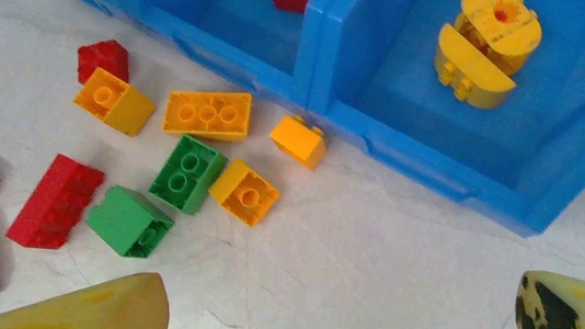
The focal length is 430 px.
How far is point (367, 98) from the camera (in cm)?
32.0
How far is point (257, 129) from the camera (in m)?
0.327
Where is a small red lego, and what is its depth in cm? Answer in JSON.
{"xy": [58, 202], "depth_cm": 29.7}
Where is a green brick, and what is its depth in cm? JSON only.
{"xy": [124, 219], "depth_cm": 28.4}
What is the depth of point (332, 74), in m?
0.243
